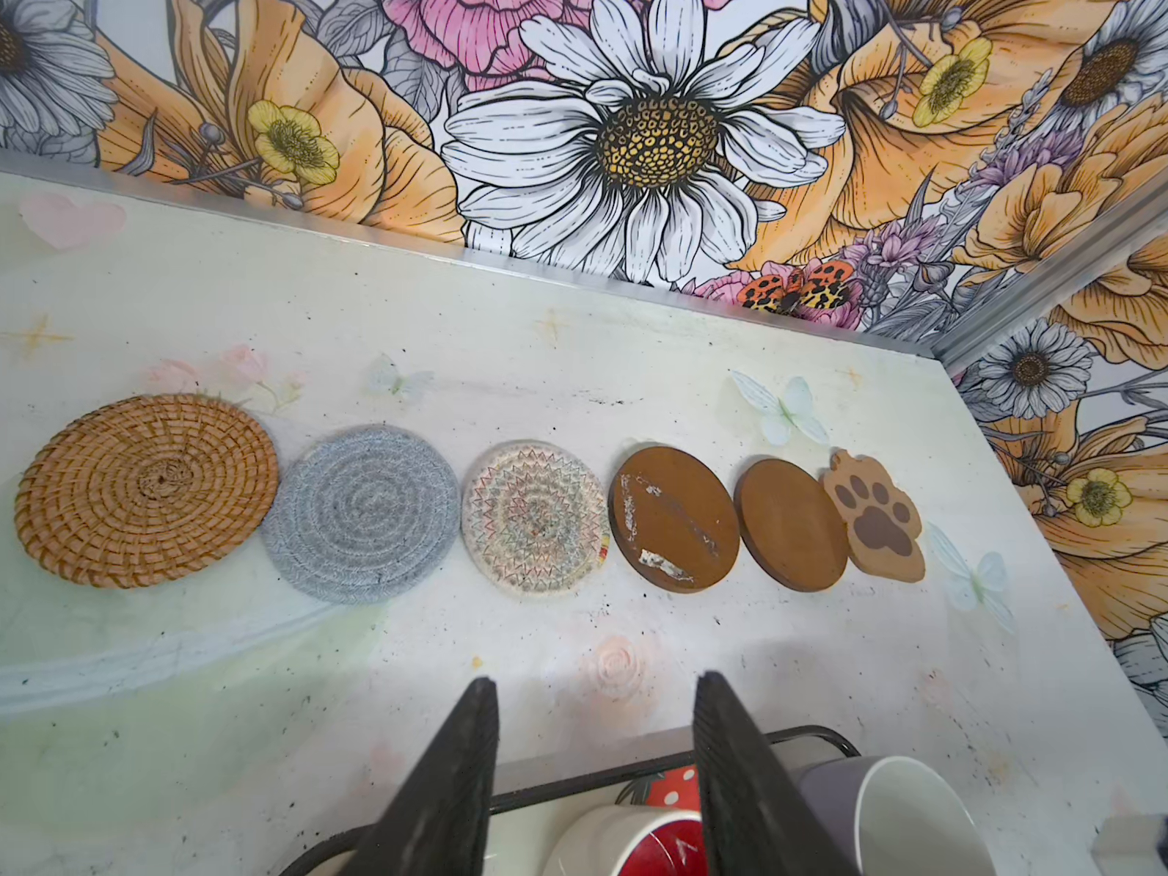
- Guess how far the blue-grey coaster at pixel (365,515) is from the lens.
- 11.8 in
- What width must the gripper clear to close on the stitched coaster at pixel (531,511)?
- 4.0 in
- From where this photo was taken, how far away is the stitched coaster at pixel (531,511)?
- 13.4 in
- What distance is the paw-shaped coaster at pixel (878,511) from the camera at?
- 18.8 in
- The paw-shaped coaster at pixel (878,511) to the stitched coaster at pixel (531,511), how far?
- 13.6 in
